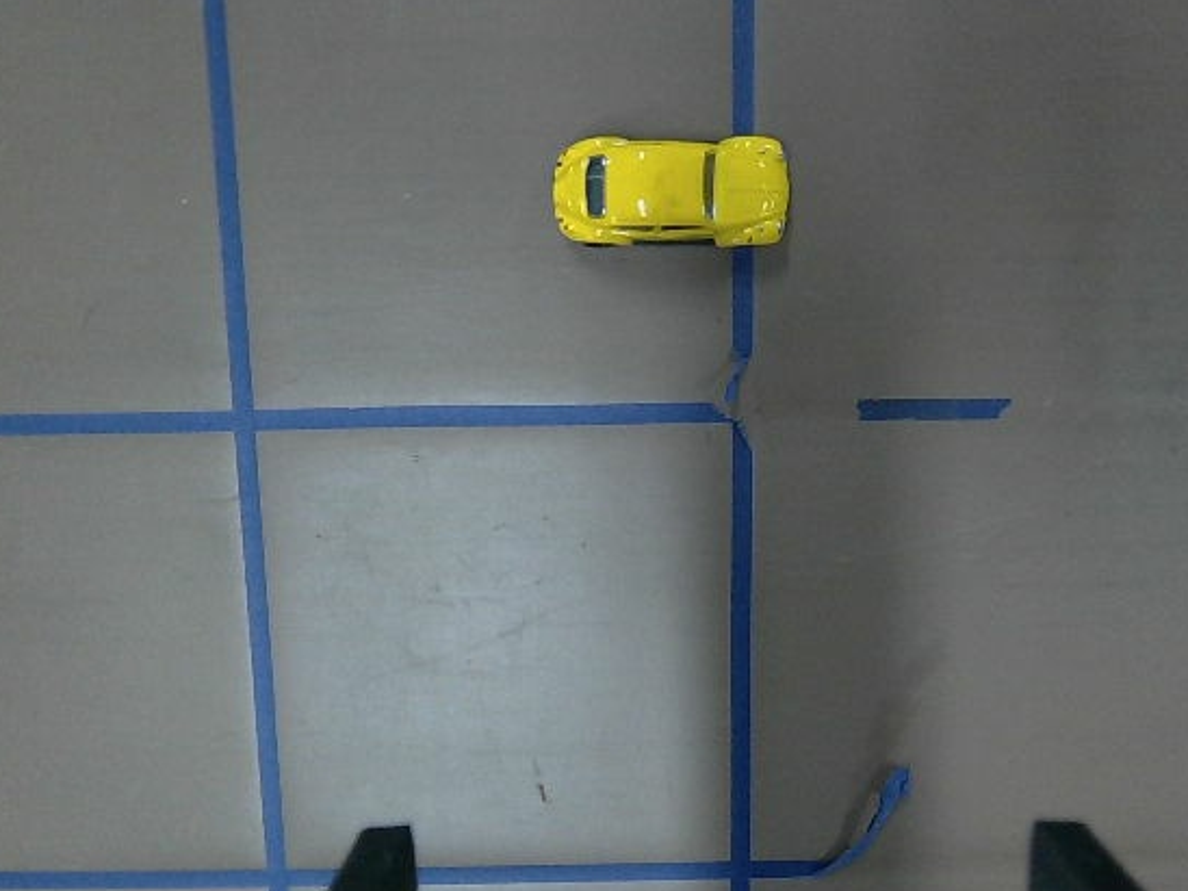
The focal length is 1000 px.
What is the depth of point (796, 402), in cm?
48.9
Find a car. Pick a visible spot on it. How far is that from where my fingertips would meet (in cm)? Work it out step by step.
Where the fingertips would meet: at (727, 832), depth ≈ 16.0 cm
Car: at (623, 191), depth ≈ 43.6 cm
Forward = object depth - fingertip depth = 43.6 - 16.0 = 27.6 cm
Right of the fingertips ≈ -2.5 cm
Down from the fingertips ≈ -17.8 cm
Distance = √(forward² + right² + down²) = √(27.6² + (-2.5)² + (-17.8)²) = 32.9 cm
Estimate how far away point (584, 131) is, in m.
0.469
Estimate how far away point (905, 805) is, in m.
0.522
